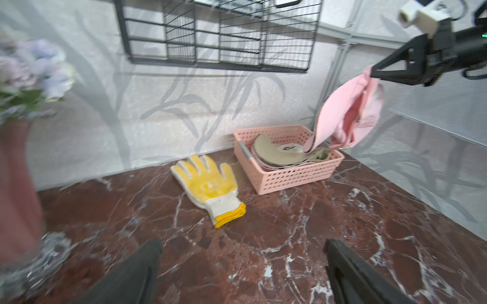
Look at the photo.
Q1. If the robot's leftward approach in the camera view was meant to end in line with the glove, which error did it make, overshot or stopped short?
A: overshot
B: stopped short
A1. B

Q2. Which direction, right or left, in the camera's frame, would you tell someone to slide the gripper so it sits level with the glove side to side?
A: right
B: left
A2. B

